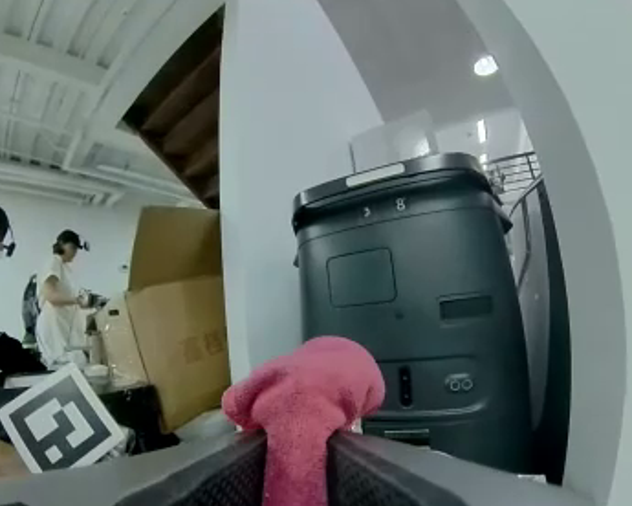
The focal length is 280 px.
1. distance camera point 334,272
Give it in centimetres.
Depth: 66.6 cm.
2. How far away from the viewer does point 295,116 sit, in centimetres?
Somewhere near 131.5 cm.
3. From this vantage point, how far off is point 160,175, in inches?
110.6 in from the camera.
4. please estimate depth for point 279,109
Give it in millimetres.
I'd say 1199 mm.
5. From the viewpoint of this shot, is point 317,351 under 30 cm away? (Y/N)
Y
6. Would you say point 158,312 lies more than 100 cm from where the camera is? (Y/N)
N
